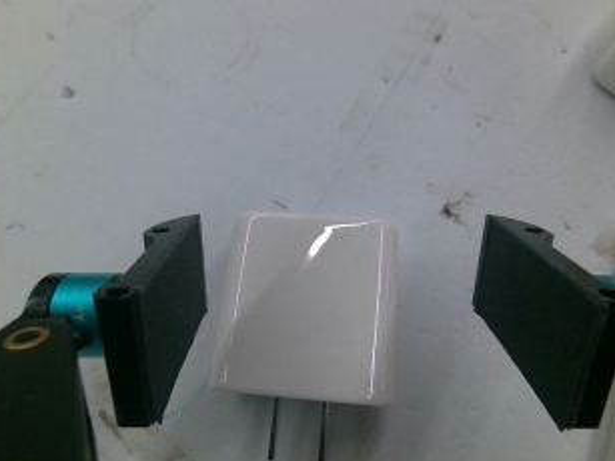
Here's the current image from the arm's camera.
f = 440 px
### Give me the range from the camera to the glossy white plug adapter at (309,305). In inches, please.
4.4 inches.

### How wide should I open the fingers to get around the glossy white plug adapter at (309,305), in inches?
About 1.7 inches, judging by the image.

